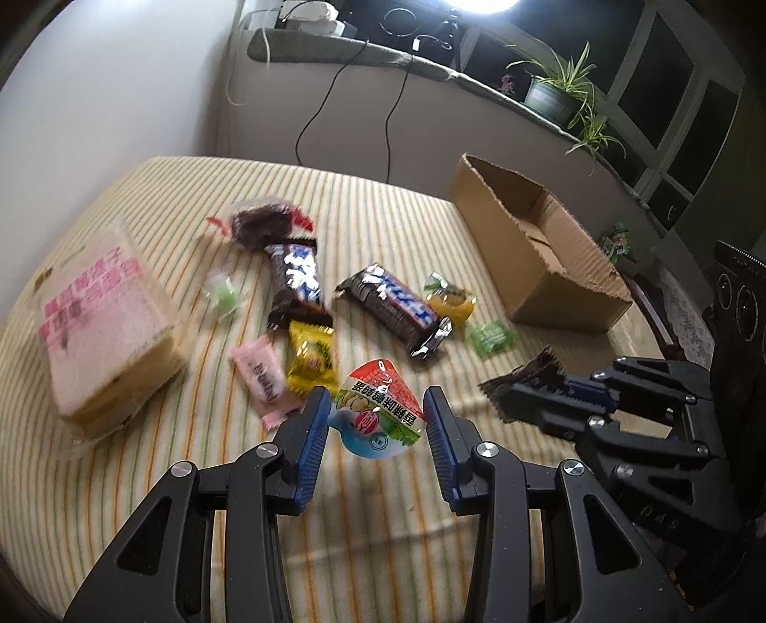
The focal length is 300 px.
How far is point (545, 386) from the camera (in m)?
0.12
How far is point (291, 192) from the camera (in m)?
0.27
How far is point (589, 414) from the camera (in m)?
0.10
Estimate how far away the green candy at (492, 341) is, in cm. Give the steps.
Real size ≈ 2.7 cm
Edges: (485, 322), (498, 354)
Apparent size = √((498 - 485)² + (354 - 322)²) = 35 px
Distance = focal length · real size / apparent size = 300 · 2.7 / 35 = 23.1 cm
